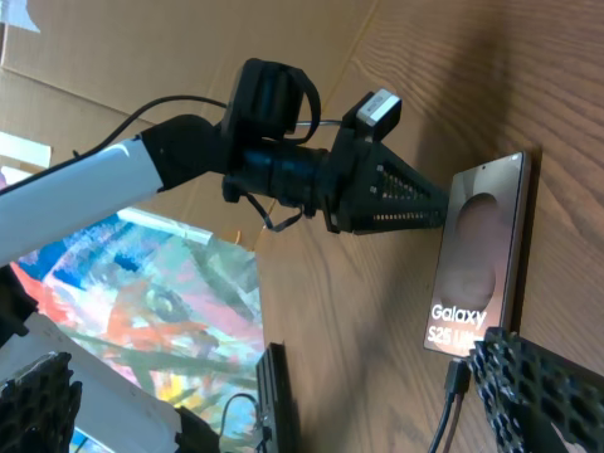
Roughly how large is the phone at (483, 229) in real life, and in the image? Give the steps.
Physical span ≈ 15.6 cm
Edge pixels: (462, 355), (496, 160)
Apparent span = √((496 - 462)² + (355 - 160)²) = 198 px
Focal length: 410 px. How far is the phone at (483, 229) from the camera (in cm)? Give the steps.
Depth = focal length × physical span / apparent span = 410 × 15.6 / 198 = 32.3 cm
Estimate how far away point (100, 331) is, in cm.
111.1
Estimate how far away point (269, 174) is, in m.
0.378
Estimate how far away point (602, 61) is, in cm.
27.8
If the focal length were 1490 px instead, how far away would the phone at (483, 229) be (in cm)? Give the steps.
Depth = focal length × physical span / apparent span = 1490 × 15.6 / 198 = 117.4 cm
